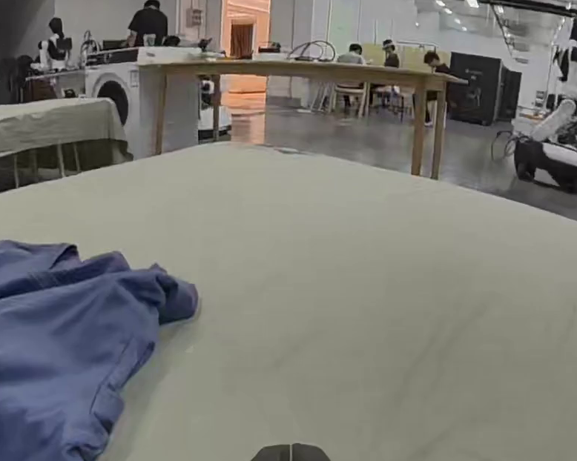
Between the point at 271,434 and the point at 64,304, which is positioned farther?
the point at 64,304

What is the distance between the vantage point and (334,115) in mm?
6327

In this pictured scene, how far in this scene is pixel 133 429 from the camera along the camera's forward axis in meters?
0.258

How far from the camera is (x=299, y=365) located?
0.333 meters

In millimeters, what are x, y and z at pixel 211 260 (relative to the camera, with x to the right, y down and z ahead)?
(-96, 37, 518)

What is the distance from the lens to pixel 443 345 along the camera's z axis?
0.363 m

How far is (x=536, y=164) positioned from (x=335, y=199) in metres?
3.071

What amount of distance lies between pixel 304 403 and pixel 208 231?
14.37 inches

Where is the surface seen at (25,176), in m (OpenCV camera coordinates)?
(-1.421, -0.325, 1.999)

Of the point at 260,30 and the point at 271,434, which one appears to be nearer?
the point at 271,434

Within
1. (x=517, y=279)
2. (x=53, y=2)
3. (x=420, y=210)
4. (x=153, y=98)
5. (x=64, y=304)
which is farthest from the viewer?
(x=53, y=2)

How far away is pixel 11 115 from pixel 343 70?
140.7cm

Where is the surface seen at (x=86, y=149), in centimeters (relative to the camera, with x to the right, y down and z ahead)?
(-99.6, -41.8, 191.9)

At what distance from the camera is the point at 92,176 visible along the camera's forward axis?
93.2 cm

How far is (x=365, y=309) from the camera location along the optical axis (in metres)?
0.420

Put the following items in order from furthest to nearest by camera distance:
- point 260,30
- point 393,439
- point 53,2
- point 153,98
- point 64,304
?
point 260,30 → point 53,2 → point 153,98 → point 64,304 → point 393,439

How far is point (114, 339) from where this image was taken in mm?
310

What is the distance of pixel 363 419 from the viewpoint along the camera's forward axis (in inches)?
10.84

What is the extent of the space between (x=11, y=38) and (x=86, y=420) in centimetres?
793.3

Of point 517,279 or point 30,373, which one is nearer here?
point 30,373

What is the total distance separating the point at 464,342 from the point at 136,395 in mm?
295

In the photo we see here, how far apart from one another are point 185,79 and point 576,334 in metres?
2.717

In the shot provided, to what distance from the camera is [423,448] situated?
0.250 m
